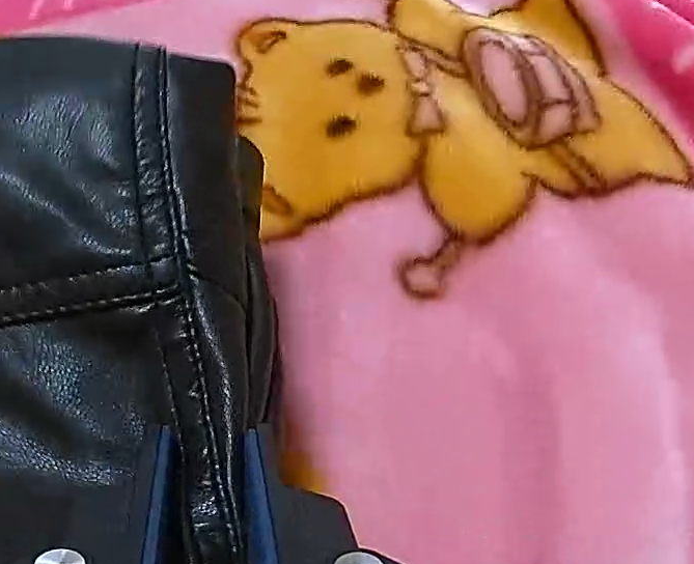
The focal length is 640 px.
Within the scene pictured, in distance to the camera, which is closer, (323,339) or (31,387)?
(31,387)

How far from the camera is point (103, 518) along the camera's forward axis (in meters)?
0.084

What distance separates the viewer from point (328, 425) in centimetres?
18.7

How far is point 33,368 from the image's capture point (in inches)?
4.58

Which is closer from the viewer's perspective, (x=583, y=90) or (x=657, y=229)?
(x=657, y=229)

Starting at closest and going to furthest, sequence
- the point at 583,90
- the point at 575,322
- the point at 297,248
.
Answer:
the point at 575,322
the point at 297,248
the point at 583,90

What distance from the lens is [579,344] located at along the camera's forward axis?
19.1 centimetres

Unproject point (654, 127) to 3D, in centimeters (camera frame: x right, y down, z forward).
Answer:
(13.6, -6.5, 24.7)

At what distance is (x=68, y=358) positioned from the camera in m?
0.119

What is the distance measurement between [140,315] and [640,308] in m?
0.157

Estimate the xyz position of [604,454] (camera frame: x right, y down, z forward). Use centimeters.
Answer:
(7.5, 4.8, 16.7)

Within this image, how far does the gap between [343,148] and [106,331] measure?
0.157 m

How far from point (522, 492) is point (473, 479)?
1.5cm

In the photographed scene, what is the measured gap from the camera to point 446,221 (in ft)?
0.756

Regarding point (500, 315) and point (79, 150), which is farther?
point (500, 315)

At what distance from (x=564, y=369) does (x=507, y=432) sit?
2.7cm

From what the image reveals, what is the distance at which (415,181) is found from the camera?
243 mm

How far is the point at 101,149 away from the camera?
141 mm

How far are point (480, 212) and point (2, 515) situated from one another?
0.609 feet

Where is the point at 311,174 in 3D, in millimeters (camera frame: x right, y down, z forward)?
(-14, -43, 253)

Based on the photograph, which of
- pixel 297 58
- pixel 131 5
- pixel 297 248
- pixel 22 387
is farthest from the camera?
pixel 131 5

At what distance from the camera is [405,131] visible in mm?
261

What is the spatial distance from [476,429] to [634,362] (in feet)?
0.181
